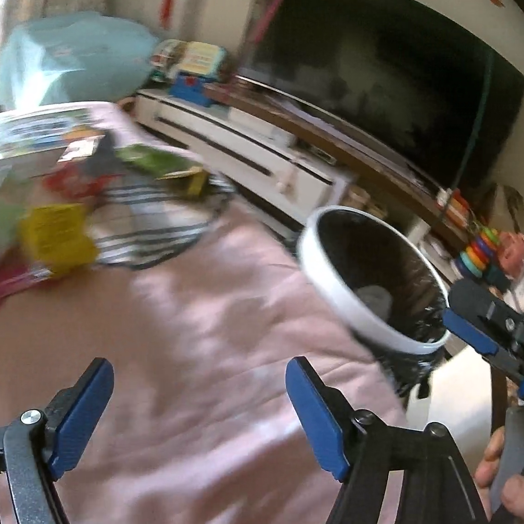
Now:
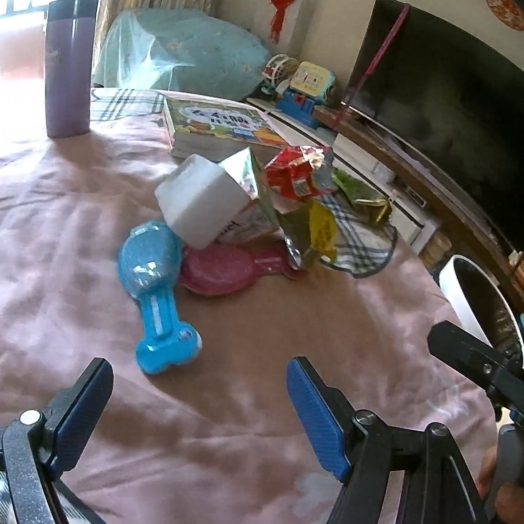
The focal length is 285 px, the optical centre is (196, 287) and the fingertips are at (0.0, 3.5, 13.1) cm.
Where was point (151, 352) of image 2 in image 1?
out of view
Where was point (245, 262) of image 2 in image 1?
out of view
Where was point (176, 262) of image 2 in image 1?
out of view
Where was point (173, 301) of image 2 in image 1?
out of view
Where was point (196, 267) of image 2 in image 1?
out of view
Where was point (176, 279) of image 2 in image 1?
out of view
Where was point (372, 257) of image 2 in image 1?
[174, 238]
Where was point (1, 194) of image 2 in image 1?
out of view
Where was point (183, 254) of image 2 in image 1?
out of view
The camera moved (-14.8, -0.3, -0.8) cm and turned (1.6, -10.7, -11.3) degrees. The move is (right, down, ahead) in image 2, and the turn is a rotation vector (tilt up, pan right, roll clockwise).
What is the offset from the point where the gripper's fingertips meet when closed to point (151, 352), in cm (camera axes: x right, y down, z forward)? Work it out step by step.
Match in image 1: out of view, so can't triangulate
Depth ~ 14.4 cm
Right of the camera = (x - centre x) * depth / focal length = (151 - 196) * 14.4 / 285 = -2.3 cm
Down from the camera = (y - centre y) * depth / focal length = (352 - 287) * 14.4 / 285 = 3.3 cm
Offset = (right, down, depth) - fingertips = (-2.3, 3.3, 14.4) - (0.0, 3.5, 13.1) = (-2.3, -0.2, 1.3) cm
Between the fingers? maybe
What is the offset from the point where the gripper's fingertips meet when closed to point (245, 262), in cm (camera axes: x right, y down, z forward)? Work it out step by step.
Match in image 1: out of view, so can't triangulate
Depth ~ 19.5 cm
Right of the camera = (x - centre x) * depth / focal length = (245 - 196) * 19.5 / 285 = 3.4 cm
Down from the camera = (y - centre y) * depth / focal length = (262 - 287) * 19.5 / 285 = -1.7 cm
Offset = (right, down, depth) - fingertips = (3.4, -1.7, 19.5) - (0.0, 3.5, 13.1) = (3.4, -5.2, 6.4) cm
Between the fingers? no
